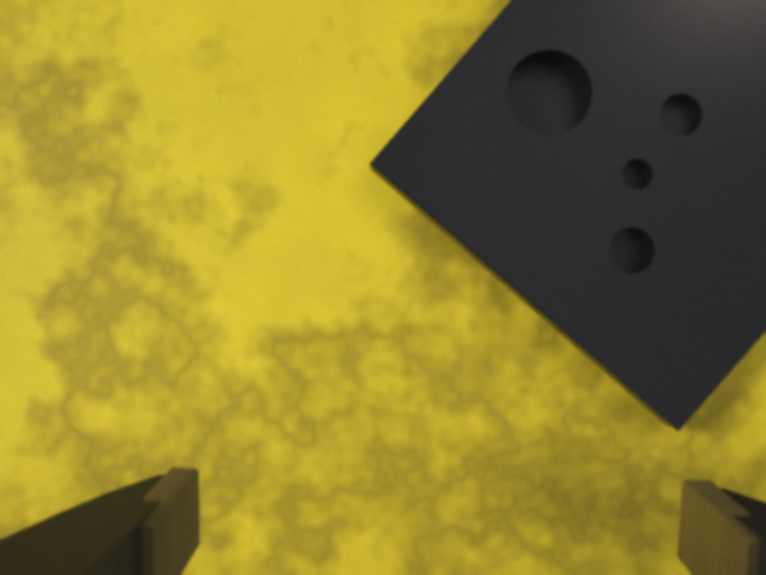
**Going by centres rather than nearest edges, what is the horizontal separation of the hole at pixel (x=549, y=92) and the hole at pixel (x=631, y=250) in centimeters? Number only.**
5.8

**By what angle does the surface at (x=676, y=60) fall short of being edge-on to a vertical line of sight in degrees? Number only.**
90

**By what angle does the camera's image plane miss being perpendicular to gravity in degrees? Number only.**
1

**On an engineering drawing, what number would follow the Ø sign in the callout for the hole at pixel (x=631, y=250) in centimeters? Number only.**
1.5

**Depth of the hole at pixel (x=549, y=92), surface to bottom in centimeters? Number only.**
1.0

